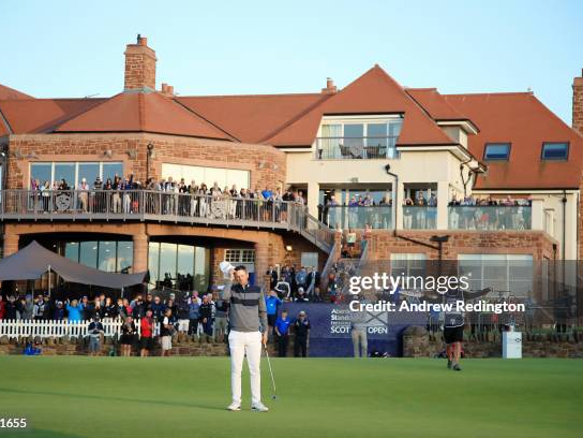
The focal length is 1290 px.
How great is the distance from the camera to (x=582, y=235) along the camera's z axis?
6087cm

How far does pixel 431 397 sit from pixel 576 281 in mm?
19004

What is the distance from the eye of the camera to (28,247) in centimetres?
4534

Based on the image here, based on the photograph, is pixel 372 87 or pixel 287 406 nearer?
pixel 287 406

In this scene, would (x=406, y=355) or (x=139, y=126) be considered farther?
(x=139, y=126)

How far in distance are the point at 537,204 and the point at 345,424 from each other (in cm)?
3488

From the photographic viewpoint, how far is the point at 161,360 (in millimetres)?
29938

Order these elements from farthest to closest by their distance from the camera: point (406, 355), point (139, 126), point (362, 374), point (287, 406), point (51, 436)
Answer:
point (139, 126) > point (406, 355) > point (362, 374) > point (287, 406) > point (51, 436)

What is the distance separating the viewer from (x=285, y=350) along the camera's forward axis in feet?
128

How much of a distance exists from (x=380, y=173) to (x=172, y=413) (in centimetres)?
3720

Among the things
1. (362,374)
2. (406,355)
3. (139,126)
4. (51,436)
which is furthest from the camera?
(139,126)

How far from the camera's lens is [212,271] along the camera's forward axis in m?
53.8

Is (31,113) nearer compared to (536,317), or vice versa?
(536,317)

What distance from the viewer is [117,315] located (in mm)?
42097

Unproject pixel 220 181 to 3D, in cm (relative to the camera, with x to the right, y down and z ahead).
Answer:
(-293, -152, 5285)

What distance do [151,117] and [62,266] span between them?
10293 millimetres

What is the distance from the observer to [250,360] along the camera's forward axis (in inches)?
694

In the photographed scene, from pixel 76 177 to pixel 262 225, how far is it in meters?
7.86

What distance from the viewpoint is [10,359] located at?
1172 inches

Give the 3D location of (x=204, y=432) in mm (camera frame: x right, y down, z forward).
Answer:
(-1041, 2535, 15318)

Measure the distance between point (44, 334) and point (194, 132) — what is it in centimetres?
1463

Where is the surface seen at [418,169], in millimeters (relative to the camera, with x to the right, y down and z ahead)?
(5295, -2078, 53686)

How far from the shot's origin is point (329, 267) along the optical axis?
47.2m
